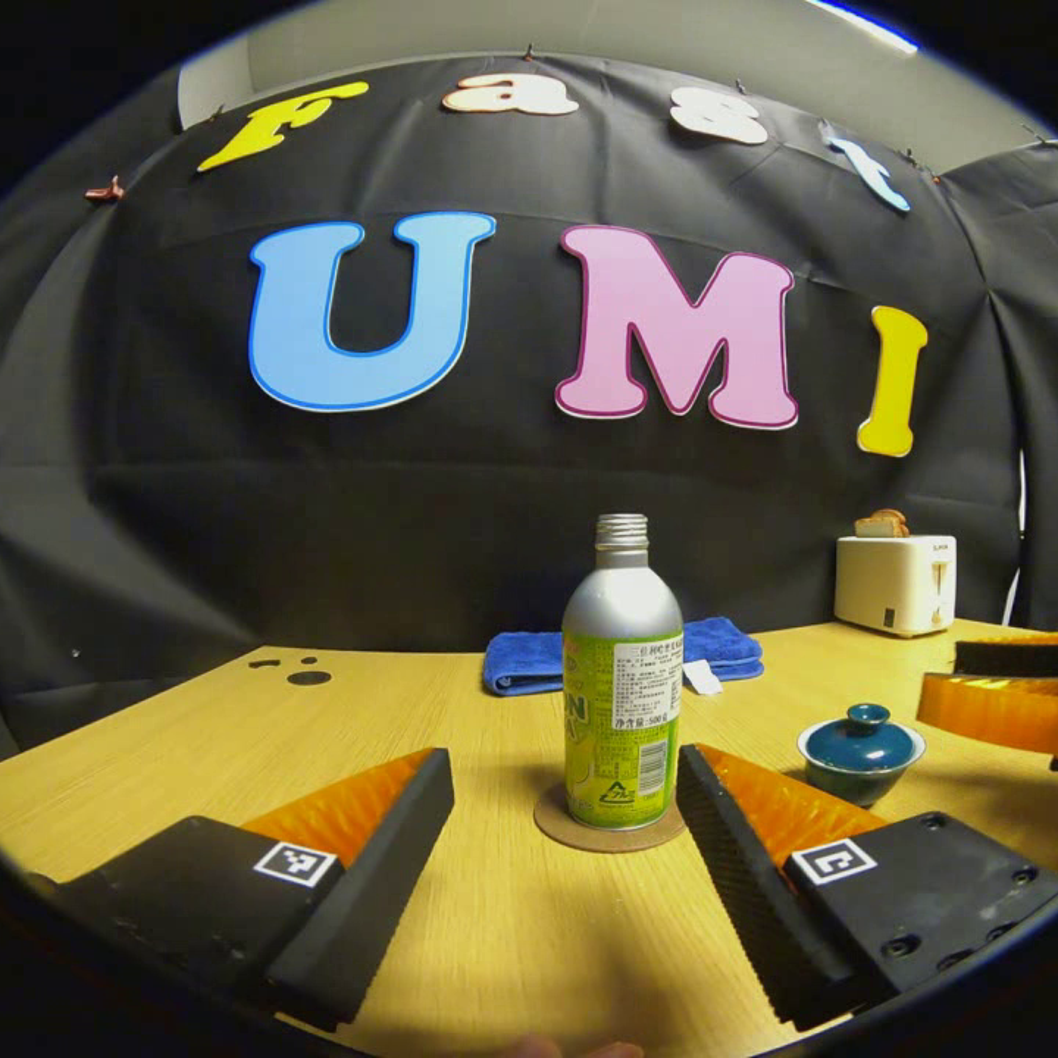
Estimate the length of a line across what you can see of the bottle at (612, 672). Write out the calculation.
True span ≈ 6.1 cm
Opposite edges: (563, 672), (681, 672)
Apparent span = 681 - 563 = 118 px
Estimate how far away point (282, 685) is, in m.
0.439
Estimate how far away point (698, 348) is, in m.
0.565
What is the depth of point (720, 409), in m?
0.580
